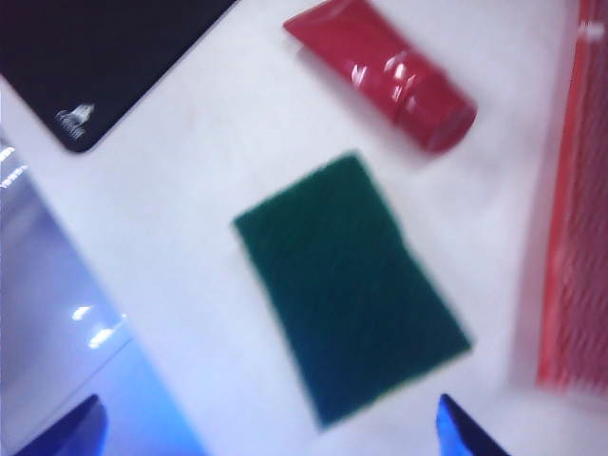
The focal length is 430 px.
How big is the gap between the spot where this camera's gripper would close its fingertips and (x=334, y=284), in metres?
0.095

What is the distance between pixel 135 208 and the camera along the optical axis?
261mm

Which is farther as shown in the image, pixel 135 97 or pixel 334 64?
pixel 135 97

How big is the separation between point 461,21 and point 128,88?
212 millimetres

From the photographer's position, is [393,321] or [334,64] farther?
[334,64]

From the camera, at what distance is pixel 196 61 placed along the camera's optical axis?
11.19 inches

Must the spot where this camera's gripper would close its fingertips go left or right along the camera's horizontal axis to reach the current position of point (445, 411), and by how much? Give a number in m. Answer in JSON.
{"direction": "right", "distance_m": 0.036}

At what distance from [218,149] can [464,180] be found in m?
0.141

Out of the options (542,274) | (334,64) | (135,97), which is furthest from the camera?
(135,97)

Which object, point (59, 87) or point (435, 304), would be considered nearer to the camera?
point (435, 304)

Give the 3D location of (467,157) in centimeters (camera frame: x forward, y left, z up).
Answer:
(22.2, -8.1, 3.6)

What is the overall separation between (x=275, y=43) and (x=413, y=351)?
204 millimetres

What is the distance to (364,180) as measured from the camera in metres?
0.199

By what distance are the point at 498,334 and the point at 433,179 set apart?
81 mm

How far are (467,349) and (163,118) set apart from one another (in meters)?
0.222

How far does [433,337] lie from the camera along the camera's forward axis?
0.570ft

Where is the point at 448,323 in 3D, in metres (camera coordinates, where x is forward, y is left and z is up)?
(0.174, -0.056, -0.039)

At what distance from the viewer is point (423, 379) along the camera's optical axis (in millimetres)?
197

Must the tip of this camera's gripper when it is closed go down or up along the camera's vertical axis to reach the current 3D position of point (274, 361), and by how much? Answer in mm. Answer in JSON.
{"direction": "down", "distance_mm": 30}

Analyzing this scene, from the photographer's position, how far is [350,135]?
242 millimetres

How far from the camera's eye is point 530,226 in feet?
0.673

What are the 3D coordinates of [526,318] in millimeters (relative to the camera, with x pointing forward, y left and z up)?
(195, -97, -41)

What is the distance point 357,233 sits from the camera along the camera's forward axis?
0.192m

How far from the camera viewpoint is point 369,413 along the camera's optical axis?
19.9 cm

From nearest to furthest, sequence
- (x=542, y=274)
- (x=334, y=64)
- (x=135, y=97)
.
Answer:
(x=542, y=274) → (x=334, y=64) → (x=135, y=97)

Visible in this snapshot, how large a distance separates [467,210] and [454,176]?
0.019 meters

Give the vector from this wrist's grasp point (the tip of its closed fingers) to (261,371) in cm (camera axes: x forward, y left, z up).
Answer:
(12.0, 1.5, -3.5)
